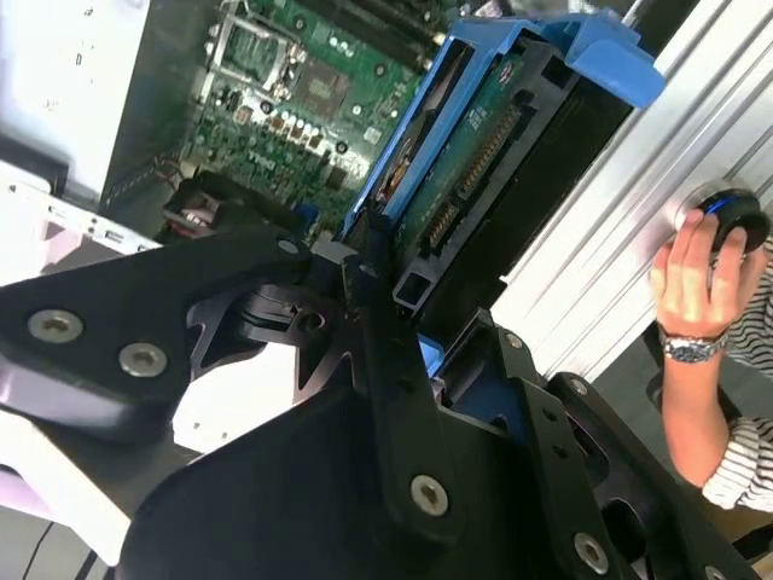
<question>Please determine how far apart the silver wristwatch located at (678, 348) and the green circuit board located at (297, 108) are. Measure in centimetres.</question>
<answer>48.2cm.</answer>
